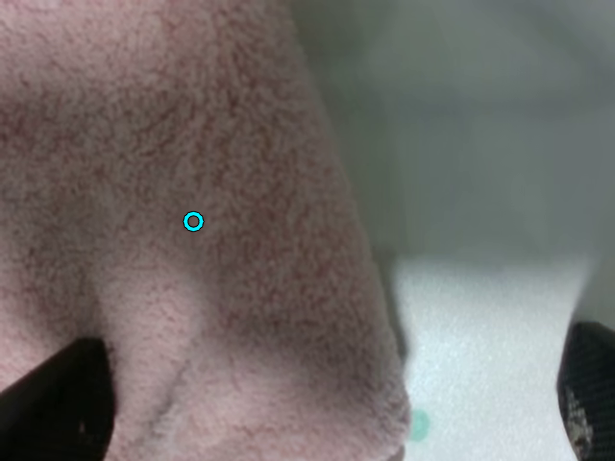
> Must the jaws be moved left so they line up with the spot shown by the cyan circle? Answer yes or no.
Yes
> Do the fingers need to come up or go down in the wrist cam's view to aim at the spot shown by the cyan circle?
Up
